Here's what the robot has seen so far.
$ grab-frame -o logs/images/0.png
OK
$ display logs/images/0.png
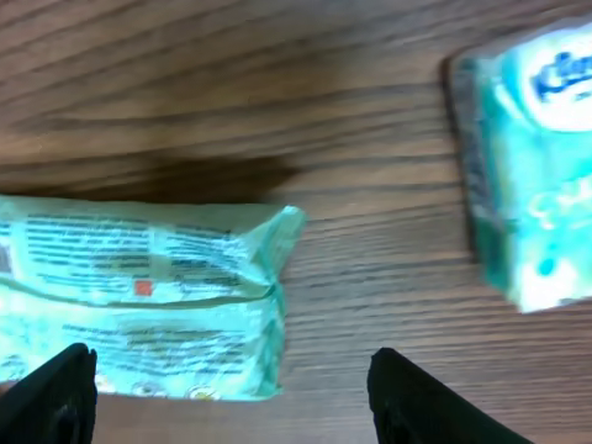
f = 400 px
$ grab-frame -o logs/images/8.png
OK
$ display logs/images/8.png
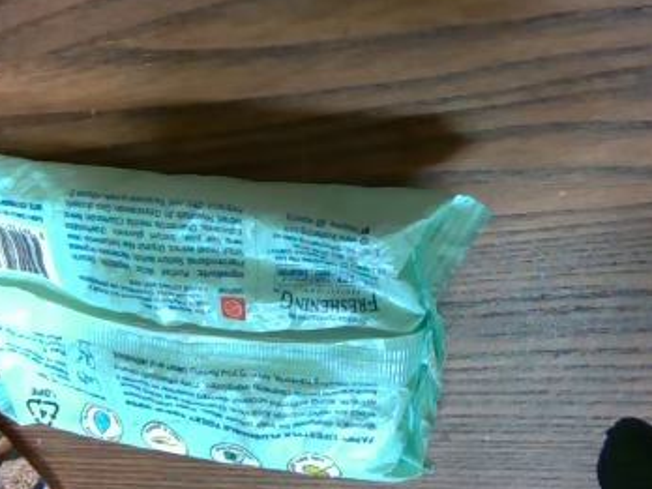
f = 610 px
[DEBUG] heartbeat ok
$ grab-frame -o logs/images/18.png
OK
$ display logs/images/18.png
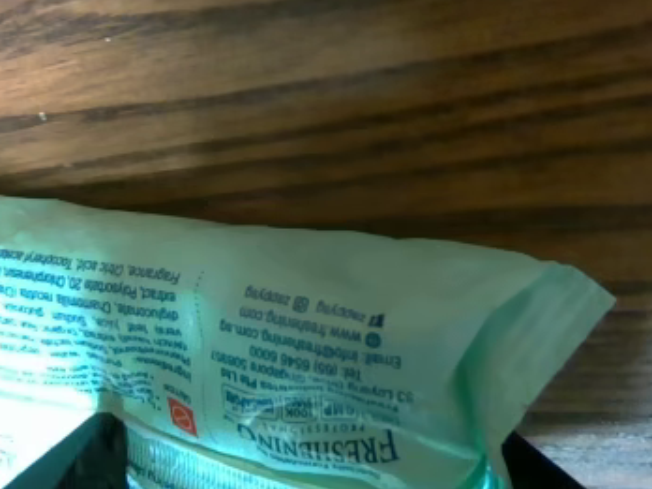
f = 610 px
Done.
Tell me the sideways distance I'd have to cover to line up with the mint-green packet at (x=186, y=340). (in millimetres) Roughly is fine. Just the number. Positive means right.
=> -16
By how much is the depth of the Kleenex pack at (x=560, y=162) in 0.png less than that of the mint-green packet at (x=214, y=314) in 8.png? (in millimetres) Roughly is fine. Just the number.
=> 31
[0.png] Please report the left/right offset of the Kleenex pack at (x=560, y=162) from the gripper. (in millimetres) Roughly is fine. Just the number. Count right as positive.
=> 80
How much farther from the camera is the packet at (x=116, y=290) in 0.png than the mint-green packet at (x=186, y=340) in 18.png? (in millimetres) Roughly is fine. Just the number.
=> 48
